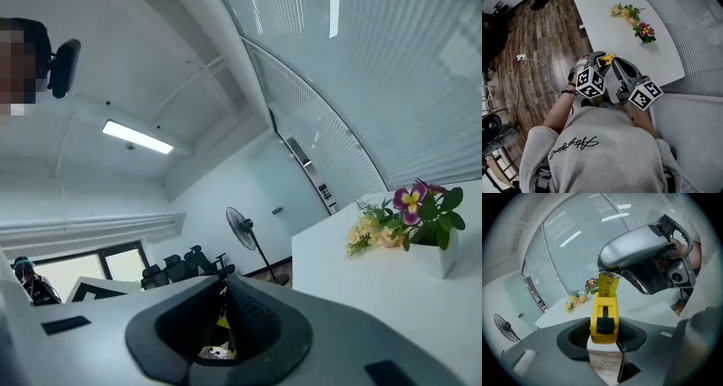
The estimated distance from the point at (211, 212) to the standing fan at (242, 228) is 1.18 meters.
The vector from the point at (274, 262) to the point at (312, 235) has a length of 2.23 meters.
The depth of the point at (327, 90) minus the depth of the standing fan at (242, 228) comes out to -1.57 meters.
